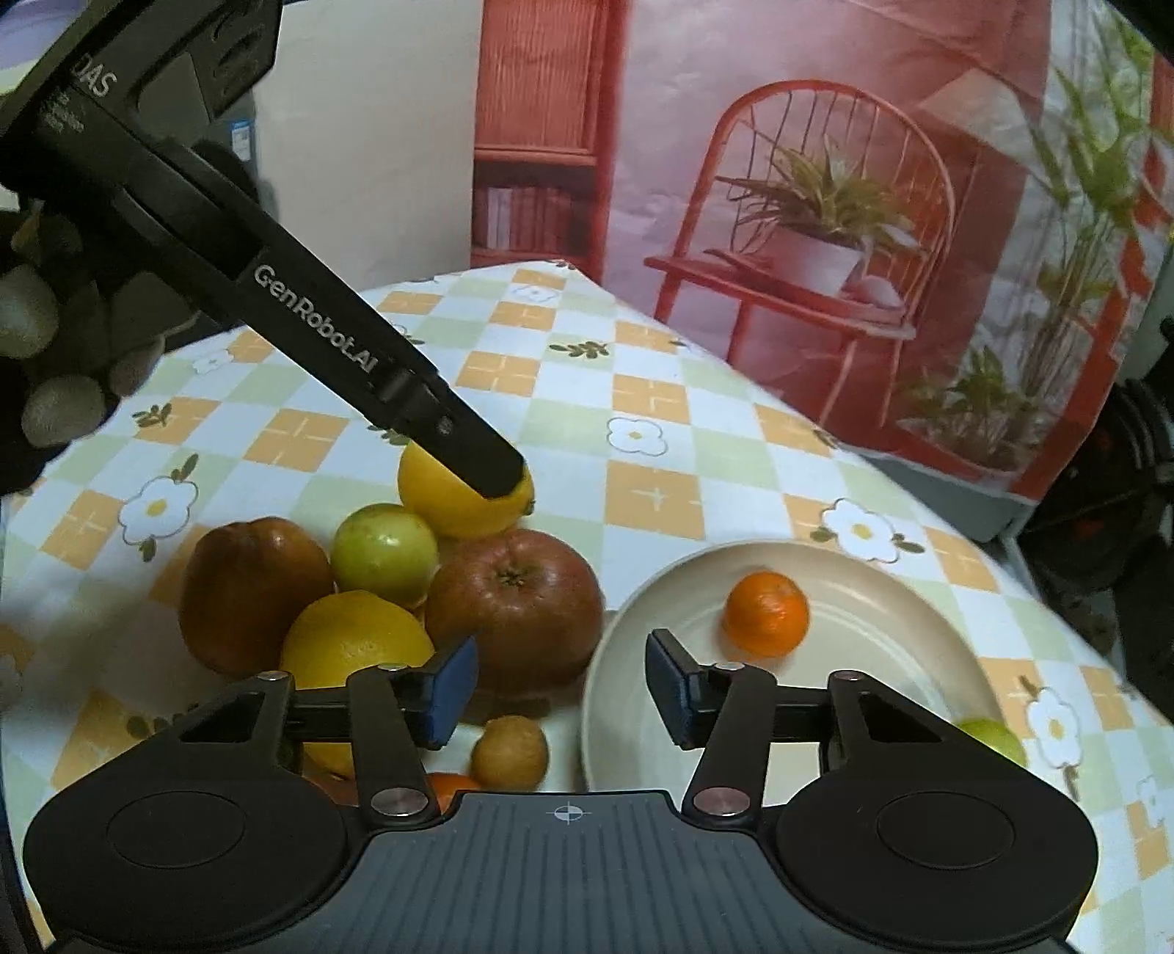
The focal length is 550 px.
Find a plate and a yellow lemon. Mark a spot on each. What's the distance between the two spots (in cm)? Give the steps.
Plate: at (870, 624), depth ≈ 23.3 cm
Yellow lemon: at (434, 492), depth ≈ 23.5 cm
Gap in the image plane ≈ 21.5 cm
Depth gap = 23.5 - 23.3 = 0.2 cm
Total distance = sqrt(gap in the image plane^2 + depth gap^2) = sqrt(21.5^2 + 0.2^2) = 21.5 cm
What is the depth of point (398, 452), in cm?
31.2
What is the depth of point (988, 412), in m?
0.777
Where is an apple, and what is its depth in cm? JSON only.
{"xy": [385, 551], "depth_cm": 20.5}
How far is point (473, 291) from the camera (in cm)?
50.3
